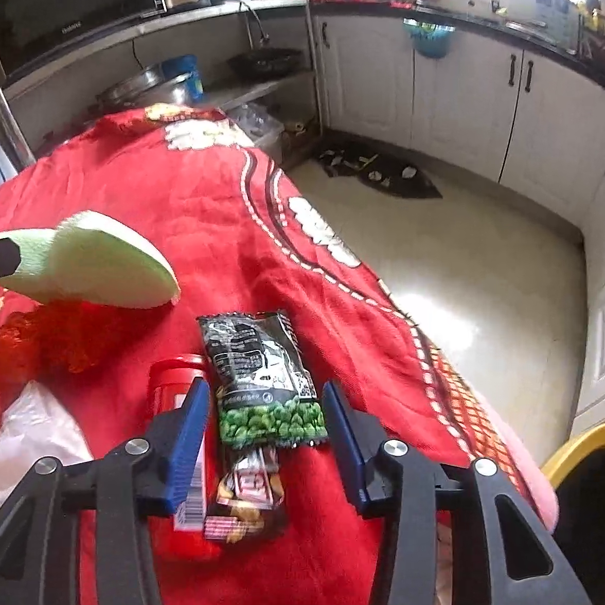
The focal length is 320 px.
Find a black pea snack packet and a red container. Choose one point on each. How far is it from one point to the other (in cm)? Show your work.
Black pea snack packet: pixel (267, 398), depth ≈ 12.7 cm
Red container: pixel (178, 538), depth ≈ 9.0 cm
Gap across the image ≈ 5.7 cm
Depth gap = 12.7 - 9.0 = 3.7 cm
Total distance = √(gap across the image² + depth gap²) = √(5.7² + 3.7²) = 6.8 cm
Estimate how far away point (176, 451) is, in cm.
7.7
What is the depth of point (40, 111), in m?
0.701
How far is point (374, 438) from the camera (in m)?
0.082
